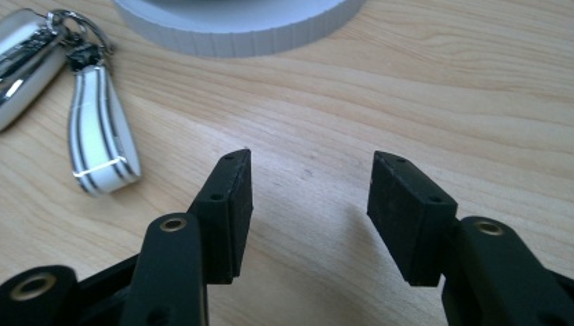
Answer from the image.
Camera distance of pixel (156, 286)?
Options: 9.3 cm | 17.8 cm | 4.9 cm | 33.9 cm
4.9 cm

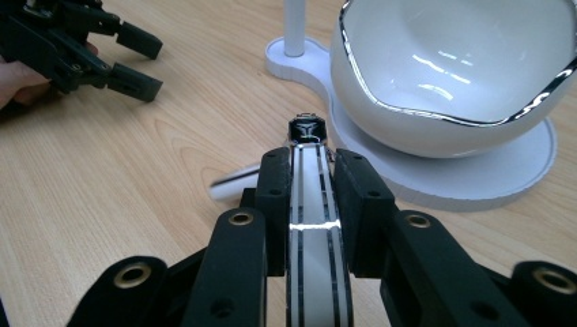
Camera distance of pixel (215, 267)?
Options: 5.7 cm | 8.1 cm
5.7 cm

